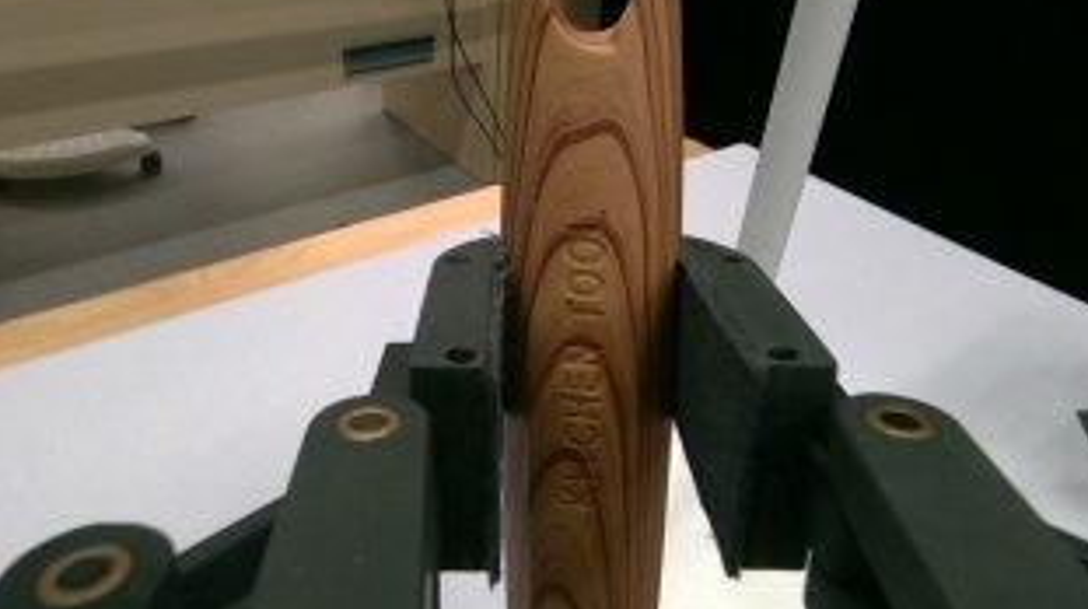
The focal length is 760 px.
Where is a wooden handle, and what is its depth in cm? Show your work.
Position in the image: (592, 176)
Endpoints: (509, 259), (673, 259)
Apparent span = 673 - 509 = 164 px
Physical span: about 2.1 cm
Distance = focal length * physical span / apparent span = 760 * 2.1 / 164 = 9.7 cm
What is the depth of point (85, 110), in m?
1.326
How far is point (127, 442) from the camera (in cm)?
37.7
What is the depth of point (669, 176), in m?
0.095
